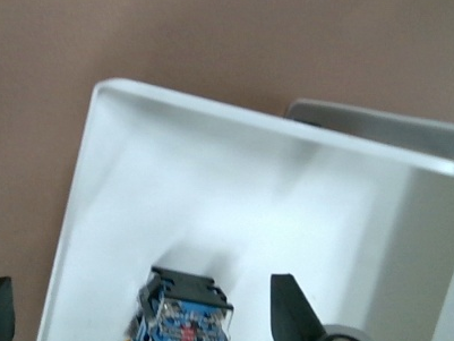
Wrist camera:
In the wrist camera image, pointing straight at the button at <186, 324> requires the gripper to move down.
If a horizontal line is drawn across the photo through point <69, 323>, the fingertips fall above it.
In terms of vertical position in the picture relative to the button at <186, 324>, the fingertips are further up.
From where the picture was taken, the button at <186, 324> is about 0.180 meters away.
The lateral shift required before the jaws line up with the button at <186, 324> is 0.017 meters right.
